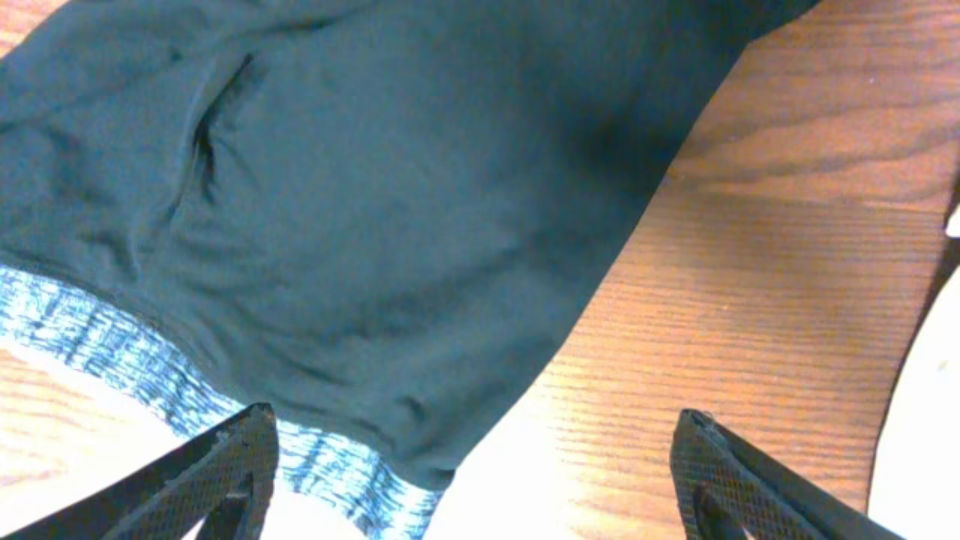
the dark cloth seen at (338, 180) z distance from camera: 25.0 centimeters
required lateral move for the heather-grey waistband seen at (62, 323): left
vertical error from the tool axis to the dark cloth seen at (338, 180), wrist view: 0.8 centimeters up
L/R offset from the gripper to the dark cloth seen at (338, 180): 7.2 centimeters left
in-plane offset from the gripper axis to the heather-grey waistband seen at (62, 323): 22.1 centimeters left, 6.2 centimeters down
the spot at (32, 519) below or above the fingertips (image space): below
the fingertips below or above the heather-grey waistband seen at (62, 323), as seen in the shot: below
